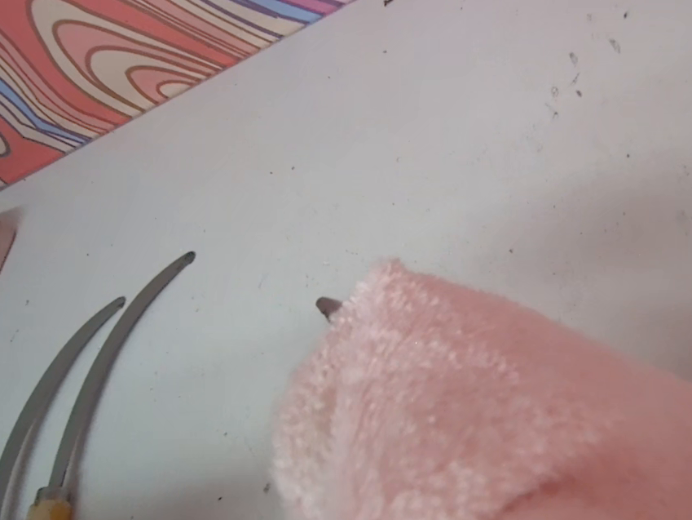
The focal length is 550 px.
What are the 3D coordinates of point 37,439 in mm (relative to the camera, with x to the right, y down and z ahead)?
(-206, 118, 430)

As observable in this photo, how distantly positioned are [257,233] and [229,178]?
68 mm

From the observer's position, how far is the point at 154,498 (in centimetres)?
34.2

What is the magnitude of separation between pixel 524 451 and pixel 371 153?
1.040 ft

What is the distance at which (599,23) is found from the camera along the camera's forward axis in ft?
1.01

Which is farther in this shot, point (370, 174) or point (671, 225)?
point (370, 174)

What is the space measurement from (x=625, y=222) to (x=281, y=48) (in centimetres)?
34.4

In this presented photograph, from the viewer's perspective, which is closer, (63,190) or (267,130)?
(267,130)

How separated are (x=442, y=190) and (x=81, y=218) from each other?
361 millimetres

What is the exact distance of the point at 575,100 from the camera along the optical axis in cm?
29.2

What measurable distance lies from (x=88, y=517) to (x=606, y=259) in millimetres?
334

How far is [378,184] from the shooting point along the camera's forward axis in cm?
35.3

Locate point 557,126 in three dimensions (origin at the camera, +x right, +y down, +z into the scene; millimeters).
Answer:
(118, -69, 291)

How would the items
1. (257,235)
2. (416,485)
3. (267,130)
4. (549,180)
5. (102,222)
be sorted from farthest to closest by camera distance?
(102,222), (267,130), (257,235), (549,180), (416,485)

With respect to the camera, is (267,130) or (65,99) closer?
(267,130)

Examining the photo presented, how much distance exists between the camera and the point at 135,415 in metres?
0.38

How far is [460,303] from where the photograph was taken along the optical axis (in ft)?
0.31

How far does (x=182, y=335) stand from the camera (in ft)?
1.29

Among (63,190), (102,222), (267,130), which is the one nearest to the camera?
(267,130)

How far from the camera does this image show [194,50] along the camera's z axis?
1.843 feet

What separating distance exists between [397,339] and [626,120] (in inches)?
9.31

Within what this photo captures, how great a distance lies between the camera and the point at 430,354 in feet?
0.28

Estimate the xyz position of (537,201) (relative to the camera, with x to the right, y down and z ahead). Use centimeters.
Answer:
(10.2, -2.9, 27.7)
